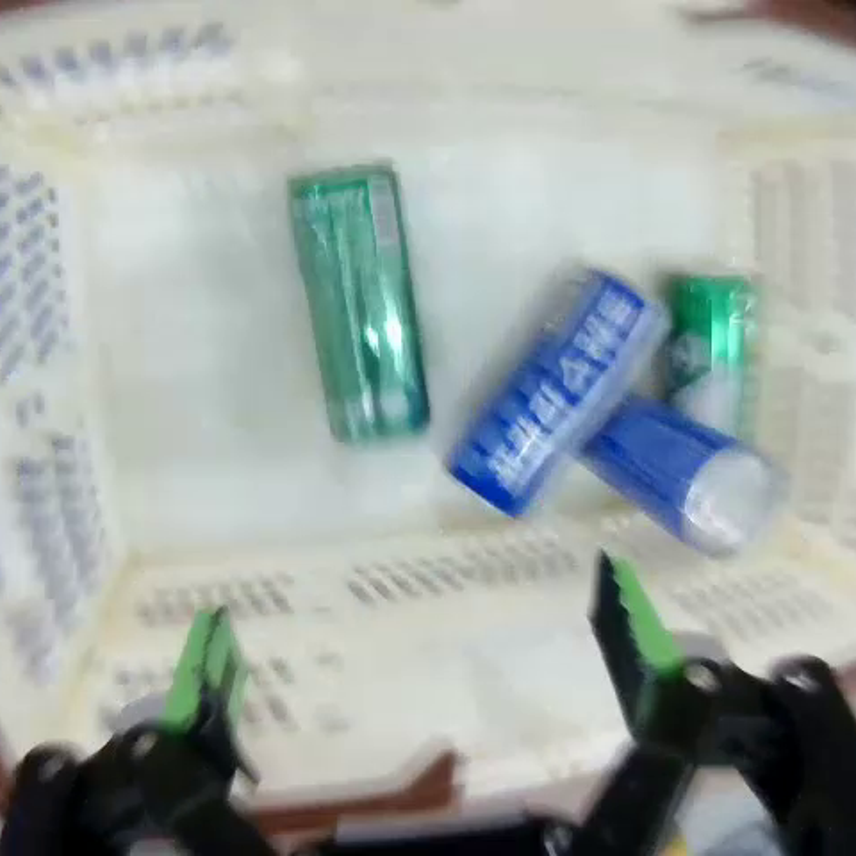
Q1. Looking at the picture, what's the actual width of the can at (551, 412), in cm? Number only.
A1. 5.7

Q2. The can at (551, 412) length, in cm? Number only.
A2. 12.9

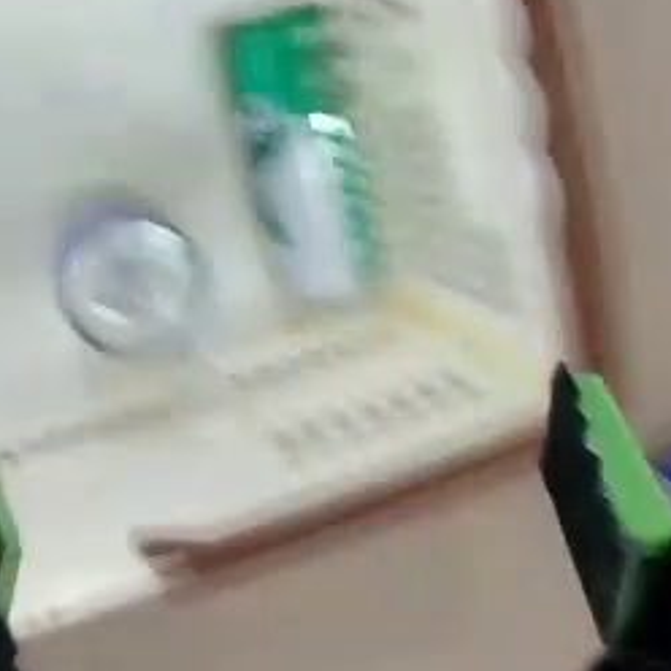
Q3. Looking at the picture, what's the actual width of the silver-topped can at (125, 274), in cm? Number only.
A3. 4.9

